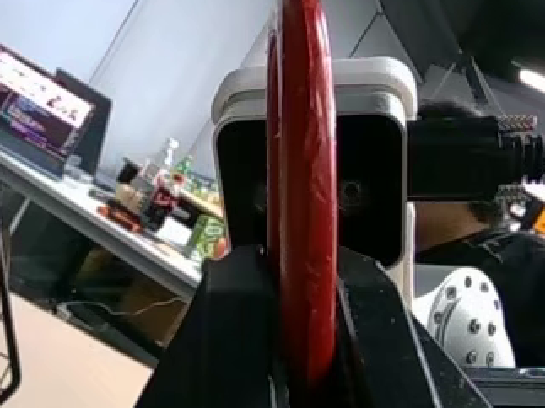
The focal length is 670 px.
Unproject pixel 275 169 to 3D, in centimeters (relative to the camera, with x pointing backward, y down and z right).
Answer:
(-7.1, -0.4, 0.0)

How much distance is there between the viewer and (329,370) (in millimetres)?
68

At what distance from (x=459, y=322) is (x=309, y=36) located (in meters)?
0.210

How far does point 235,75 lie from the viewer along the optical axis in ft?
0.532

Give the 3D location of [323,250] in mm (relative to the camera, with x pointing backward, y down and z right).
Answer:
(-67, 5, 5)

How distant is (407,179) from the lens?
0.148 meters

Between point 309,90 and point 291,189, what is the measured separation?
0.010 meters

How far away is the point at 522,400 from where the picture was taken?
0.178 m

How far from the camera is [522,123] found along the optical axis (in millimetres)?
151

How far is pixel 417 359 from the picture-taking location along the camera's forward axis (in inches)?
2.62

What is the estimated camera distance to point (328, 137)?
0.220 ft

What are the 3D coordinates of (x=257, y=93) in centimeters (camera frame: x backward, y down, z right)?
(-15.4, -2.5, -0.4)

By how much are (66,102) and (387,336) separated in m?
1.749

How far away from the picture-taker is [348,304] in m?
0.073

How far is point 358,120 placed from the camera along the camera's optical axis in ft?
0.469
